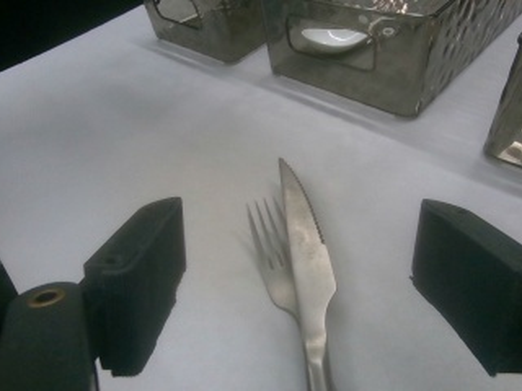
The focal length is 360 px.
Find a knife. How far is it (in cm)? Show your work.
Pixel: (312, 266)
Endpoints: (295, 276), (332, 271)
Size in the image = √((332 − 295)² + (276 − 271)²) = 37 px
Real size ≈ 1.9 cm
Depth = focal length × real size ÷ size in the image = 360 × 1.9 ÷ 37 = 18.5 cm
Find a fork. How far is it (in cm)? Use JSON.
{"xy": [271, 246], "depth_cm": 21.2}
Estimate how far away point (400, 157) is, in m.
0.243
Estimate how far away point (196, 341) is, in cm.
18.2
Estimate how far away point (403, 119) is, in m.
0.269
